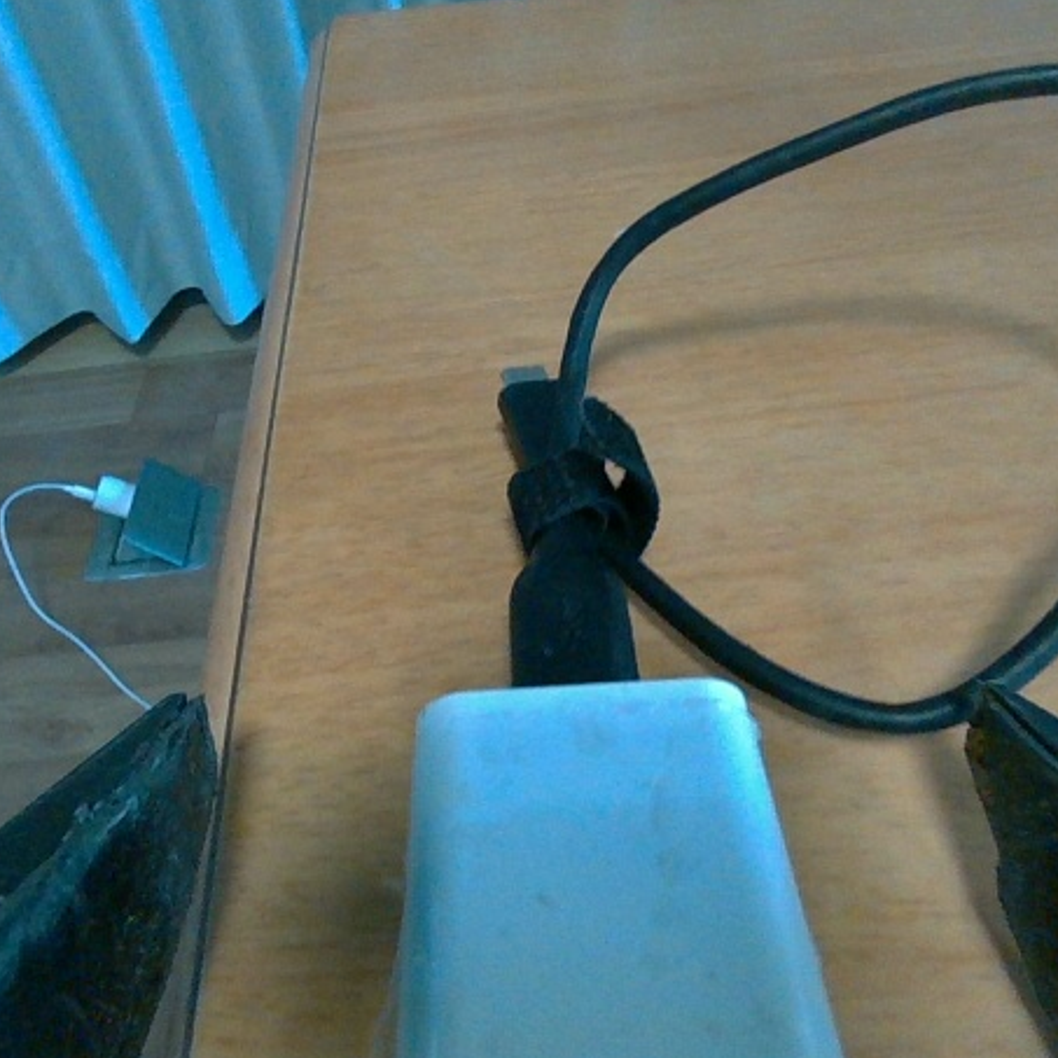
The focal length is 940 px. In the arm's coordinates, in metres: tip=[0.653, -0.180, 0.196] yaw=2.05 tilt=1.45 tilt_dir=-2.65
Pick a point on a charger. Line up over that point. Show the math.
Charger: pixel (606, 895)
Where the gripper would land: (566, 741)
Offset right in the picture: about 0.002 m
Offset up in the picture: about -0.019 m
Picture right, in the arm's axes = (cos(yaw), sin(yaw)) = (cos(2.05), sin(2.05)) = (-0.461, 0.887)
Picture up, in the arm's axes = (-sin(yaw), cos(yaw)) = (-0.887, -0.461)
Move = offset right * picture right + offset up * picture up = 0.002 * (-0.461, 0.887) + (-0.019) * (-0.887, -0.461) = (0.016, 0.011) m
New position = tip + move = (0.653, -0.180) + (0.016, 0.011) = (0.669, -0.169) m
Length of the move = sqrt(0.016^2 + 0.011^2) = 0.019 m
Lined up already (within 0.02 m)? 0.019 < 0.02, so yes
